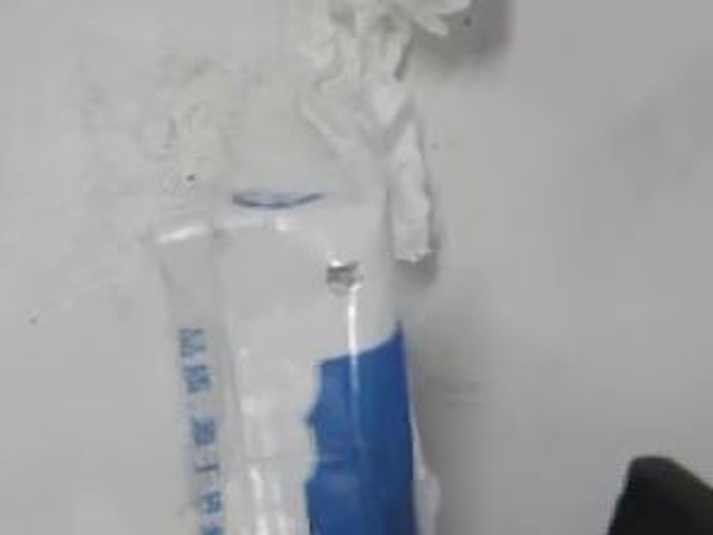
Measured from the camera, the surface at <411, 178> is 9.7 in away.
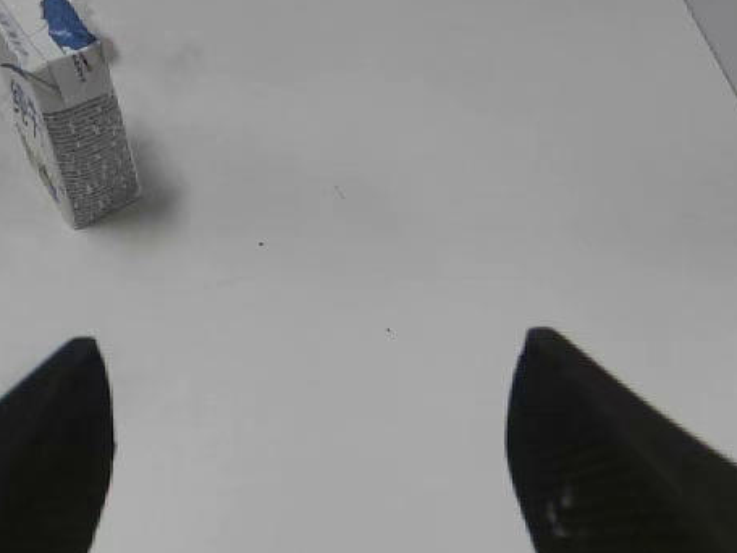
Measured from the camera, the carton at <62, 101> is 13.0 in away.
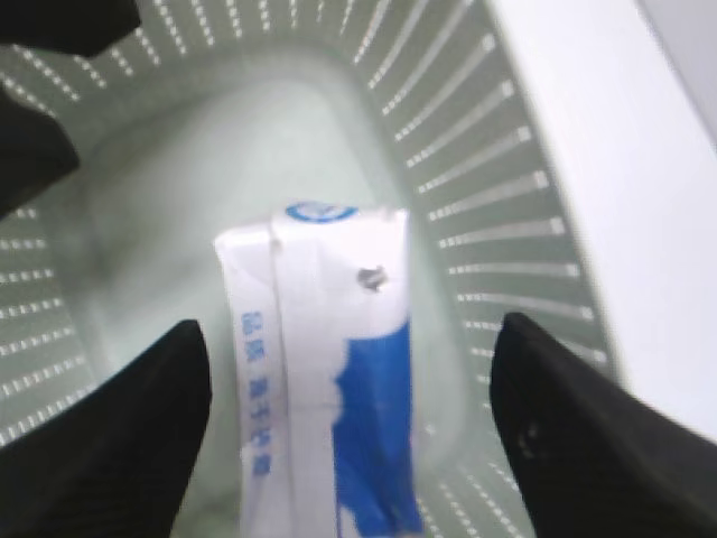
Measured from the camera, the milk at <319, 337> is 4.5 in away.
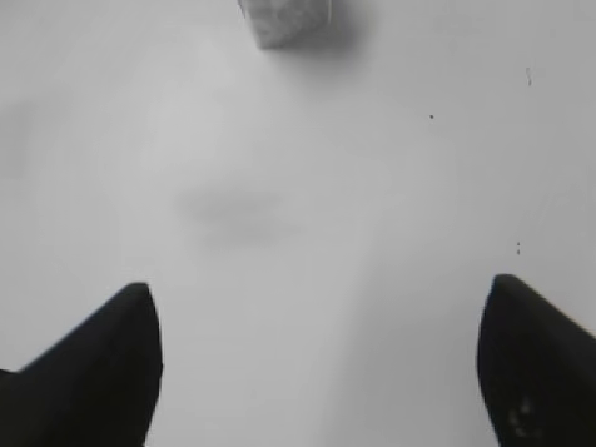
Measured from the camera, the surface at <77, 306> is 12.9 in away.
